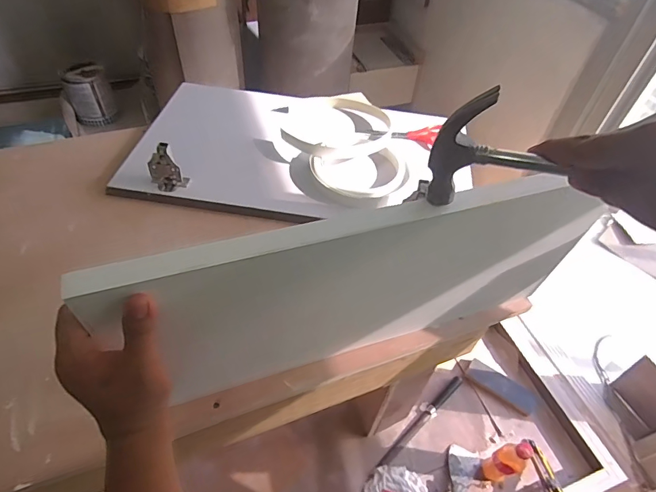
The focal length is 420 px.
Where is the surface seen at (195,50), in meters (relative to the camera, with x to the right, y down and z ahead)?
(-0.424, -0.622, 1.341)

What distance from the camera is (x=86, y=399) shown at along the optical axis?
1.081ft

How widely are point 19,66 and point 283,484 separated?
1788 mm

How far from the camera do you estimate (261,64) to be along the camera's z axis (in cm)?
162.6

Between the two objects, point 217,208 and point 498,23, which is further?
point 498,23

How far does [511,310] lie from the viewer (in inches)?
23.85

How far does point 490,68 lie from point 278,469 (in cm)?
142.9

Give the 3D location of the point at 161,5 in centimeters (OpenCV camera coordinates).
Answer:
(-48.7, -70.2, 122.7)

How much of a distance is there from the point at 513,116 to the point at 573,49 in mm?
277

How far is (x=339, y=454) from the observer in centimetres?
93.9

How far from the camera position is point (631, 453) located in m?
1.306

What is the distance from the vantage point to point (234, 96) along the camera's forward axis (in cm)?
90.7

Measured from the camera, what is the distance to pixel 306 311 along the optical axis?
54.2cm

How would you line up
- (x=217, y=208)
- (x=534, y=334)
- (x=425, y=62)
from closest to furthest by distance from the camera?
(x=217, y=208) → (x=534, y=334) → (x=425, y=62)

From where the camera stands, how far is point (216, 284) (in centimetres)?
48.8

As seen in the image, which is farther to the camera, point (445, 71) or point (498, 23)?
point (445, 71)

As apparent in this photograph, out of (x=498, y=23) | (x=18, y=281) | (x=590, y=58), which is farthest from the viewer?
(x=498, y=23)

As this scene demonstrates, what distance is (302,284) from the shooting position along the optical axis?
53.9 cm

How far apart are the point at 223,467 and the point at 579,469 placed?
31.85 inches

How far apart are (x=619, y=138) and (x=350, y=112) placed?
0.648m

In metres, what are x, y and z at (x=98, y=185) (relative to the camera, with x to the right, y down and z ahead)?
(-0.393, -0.103, 0.718)

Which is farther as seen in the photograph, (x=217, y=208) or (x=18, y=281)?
(x=217, y=208)

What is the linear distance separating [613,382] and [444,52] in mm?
1412
